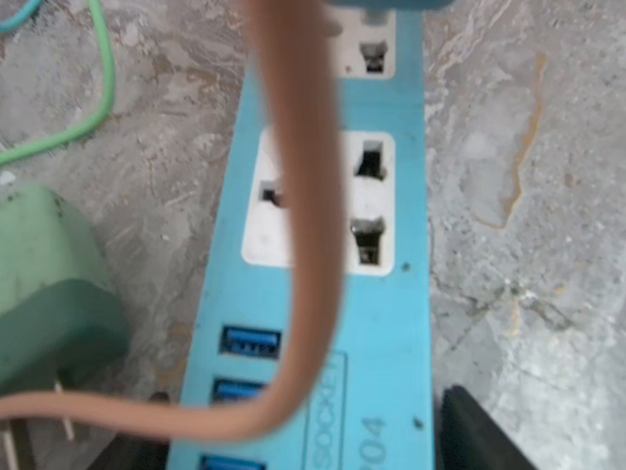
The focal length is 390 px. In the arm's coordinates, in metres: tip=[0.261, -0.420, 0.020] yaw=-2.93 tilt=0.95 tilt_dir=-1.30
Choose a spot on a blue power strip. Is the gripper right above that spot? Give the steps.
Blue power strip: pixel (383, 340)
Going straight down, the gripper lands at: (308, 404)
Offset right in the picture ≈ 0.016 m
Offset up in the picture ≈ 0.010 m
Picture right, in the arm's axes = (cos(yaw), sin(yaw)) = (cos(-2.93), sin(-2.93)) = (-0.978, -0.210)
Picture up, in the arm's axes = (-sin(yaw), cos(yaw)) = (0.210, -0.978)
Move = offset right × picture right + offset up × picture up = 0.016 × (-0.978, -0.210) + 0.010 × (0.210, -0.978) = (-0.014, -0.013) m
New position = tip + move = (0.261, -0.420) + (-0.014, -0.013) = (0.247, -0.433) m
Length of the move = √((-0.014)² + (-0.013)²) = 0.019 m
Lined up (within 0.02 m)? 0.019 < 0.02, so yes
